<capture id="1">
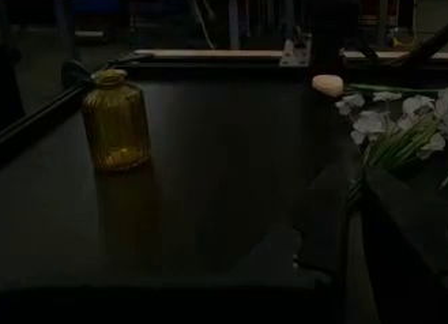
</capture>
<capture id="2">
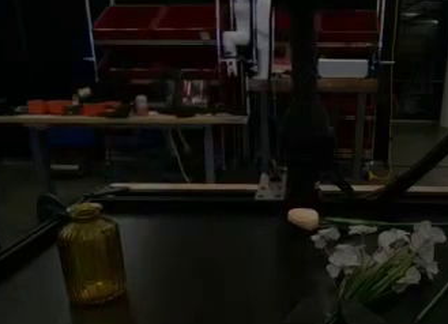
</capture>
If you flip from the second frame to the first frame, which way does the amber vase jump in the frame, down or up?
up
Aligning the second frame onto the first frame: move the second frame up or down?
up
